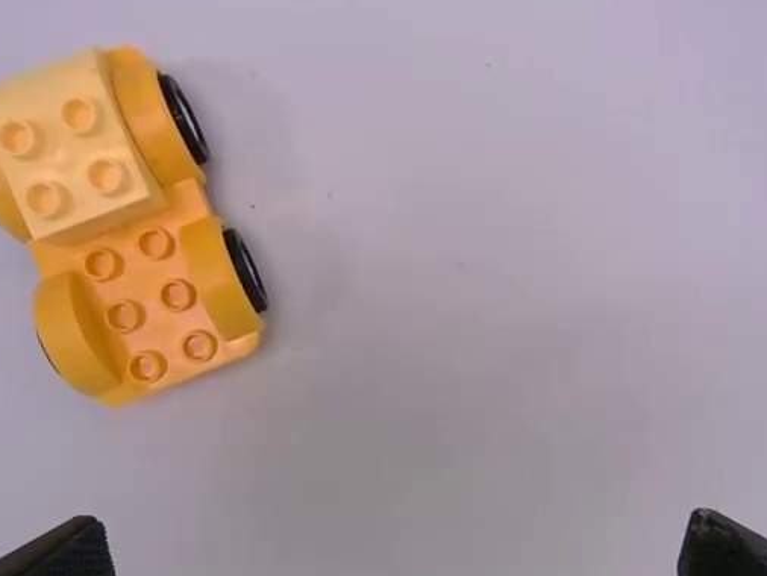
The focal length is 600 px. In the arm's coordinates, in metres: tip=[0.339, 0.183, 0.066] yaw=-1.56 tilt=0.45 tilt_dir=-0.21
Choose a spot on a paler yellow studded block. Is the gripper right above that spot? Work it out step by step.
Paler yellow studded block: at (82, 152)
Spot straight below the gripper: (363, 430)
Gap right in the image ≈ -0.070 m
Gap up in the image ≈ 0.079 m
Image right, in the arm's axes = (cos(yaw), sin(yaw)) = (cos(-1.56), sin(-1.56)) = (0.011, -1.000)
Image up, in the arm's axes = (-sin(yaw), cos(yaw)) = (1.000, 0.011)
Move = gap right × image right + gap up × image up = -0.070 × (0.011, -1.000) + 0.079 × (1.000, 0.011) = (0.078, 0.071) m
Target = tip + move = (0.339, 0.183) + (0.078, 0.071) = (0.417, 0.254) m
Distance to move = √(0.078² + 0.071²) = 0.105 m
Lined up (within 0.02 m)? 0.105 ≥ 0.02, so no
